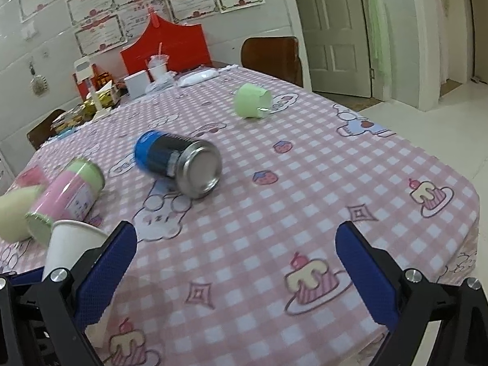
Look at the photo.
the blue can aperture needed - 0.050 m
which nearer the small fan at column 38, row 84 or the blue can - the blue can
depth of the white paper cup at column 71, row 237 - 0.151 m
